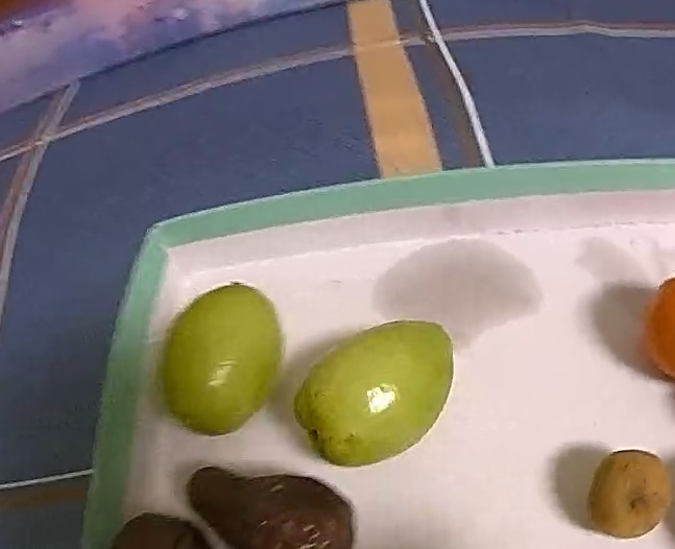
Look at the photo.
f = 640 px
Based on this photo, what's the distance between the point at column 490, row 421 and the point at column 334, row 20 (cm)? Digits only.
27.9

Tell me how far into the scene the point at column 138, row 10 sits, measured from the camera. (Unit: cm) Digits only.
38.7

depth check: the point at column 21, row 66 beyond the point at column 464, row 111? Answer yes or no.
Yes.

